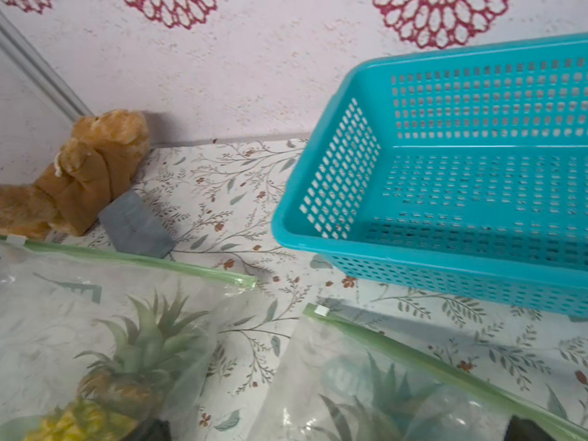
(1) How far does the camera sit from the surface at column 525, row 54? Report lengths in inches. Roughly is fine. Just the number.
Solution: 13
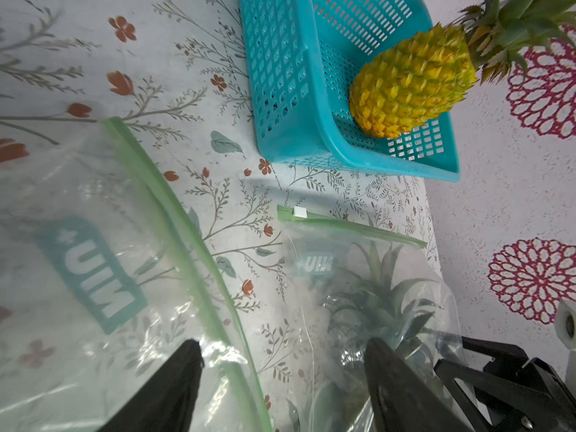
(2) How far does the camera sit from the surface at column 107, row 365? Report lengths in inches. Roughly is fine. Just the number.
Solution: 5
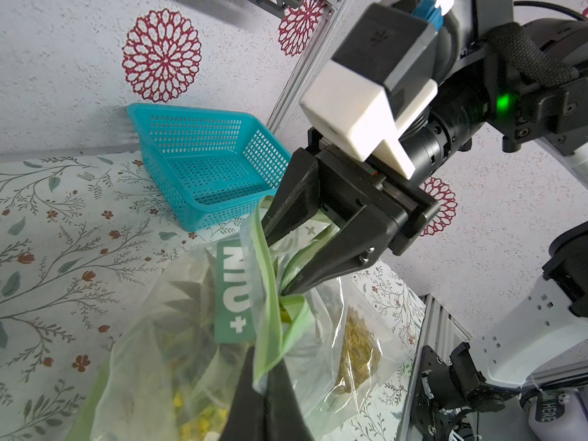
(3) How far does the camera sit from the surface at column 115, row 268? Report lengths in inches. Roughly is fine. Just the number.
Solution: 13
